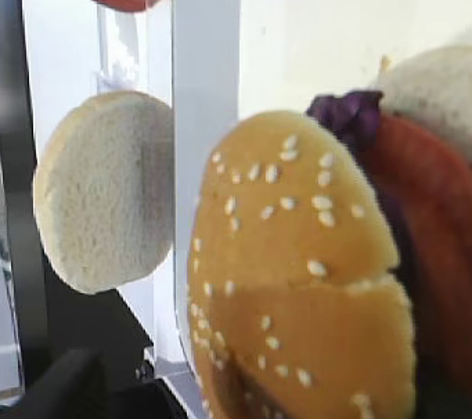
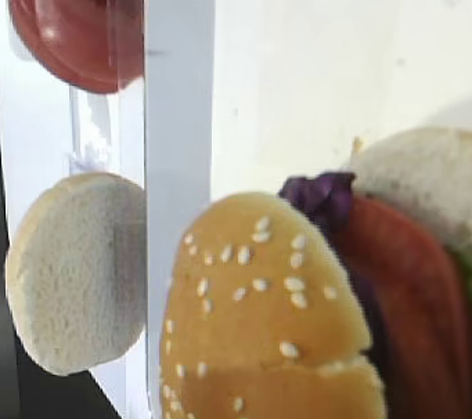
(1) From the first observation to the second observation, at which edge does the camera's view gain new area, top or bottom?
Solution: top
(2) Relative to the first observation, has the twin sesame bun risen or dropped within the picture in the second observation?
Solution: dropped
